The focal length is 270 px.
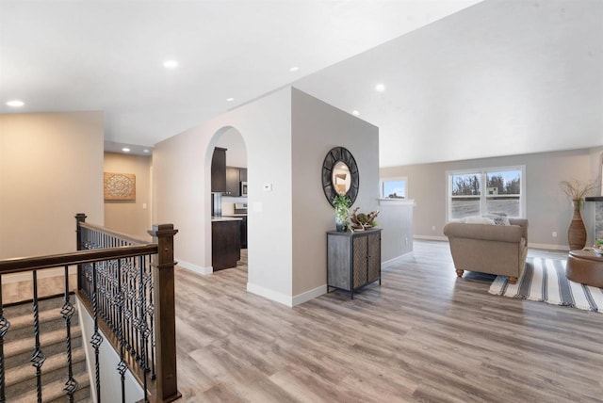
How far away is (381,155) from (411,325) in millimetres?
6317

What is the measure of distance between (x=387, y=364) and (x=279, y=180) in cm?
217

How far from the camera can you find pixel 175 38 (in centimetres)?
209

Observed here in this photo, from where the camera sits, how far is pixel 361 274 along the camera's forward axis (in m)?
3.51

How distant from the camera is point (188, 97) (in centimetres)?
344

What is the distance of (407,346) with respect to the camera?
226 cm

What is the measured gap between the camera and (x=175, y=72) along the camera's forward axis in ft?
8.89

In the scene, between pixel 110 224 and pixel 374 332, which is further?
pixel 110 224

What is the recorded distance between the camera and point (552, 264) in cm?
505

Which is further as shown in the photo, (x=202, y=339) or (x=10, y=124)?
(x=10, y=124)

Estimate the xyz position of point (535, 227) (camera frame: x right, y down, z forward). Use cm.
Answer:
(598, 66, 688)

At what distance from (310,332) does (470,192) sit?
293 inches

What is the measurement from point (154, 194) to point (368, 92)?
15.9ft

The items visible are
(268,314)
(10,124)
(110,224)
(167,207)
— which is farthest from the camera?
(110,224)

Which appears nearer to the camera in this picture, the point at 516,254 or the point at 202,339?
the point at 202,339

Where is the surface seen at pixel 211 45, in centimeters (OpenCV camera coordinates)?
(-75, -131, 226)

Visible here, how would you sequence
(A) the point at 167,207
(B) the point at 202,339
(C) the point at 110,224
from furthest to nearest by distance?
(C) the point at 110,224, (A) the point at 167,207, (B) the point at 202,339

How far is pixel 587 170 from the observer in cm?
630

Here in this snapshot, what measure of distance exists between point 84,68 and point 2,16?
31.3 inches

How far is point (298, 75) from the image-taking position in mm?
3068

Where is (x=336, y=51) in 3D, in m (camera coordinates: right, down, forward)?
(0.33, -1.42, 2.55)

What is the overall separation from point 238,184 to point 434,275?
5232 mm

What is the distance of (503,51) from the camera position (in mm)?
3568
